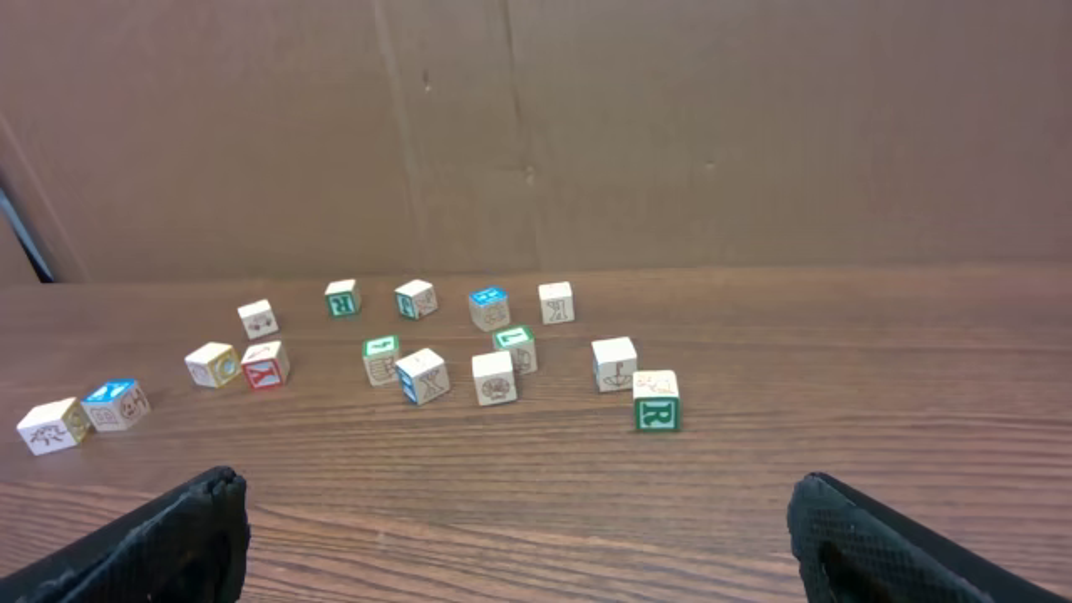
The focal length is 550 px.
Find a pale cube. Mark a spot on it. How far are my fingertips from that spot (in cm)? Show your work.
Where the fingertips would meet: at (530, 499), depth ≈ 9.5 cm
Pale cube: at (54, 426), depth ≈ 43.2 cm
Ahead = object depth − fingertip depth = 43.2 − 9.5 = 33.7 cm
Right of the fingertips ≈ -38.2 cm
Down from the fingertips ≈ 6.7 cm
Distance = √(ahead² + right² + down²) = √(33.7² + (-38.2)² + 6.7²) = 51.4 cm
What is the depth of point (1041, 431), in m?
0.329
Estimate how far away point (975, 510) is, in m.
0.286
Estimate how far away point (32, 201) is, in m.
0.833
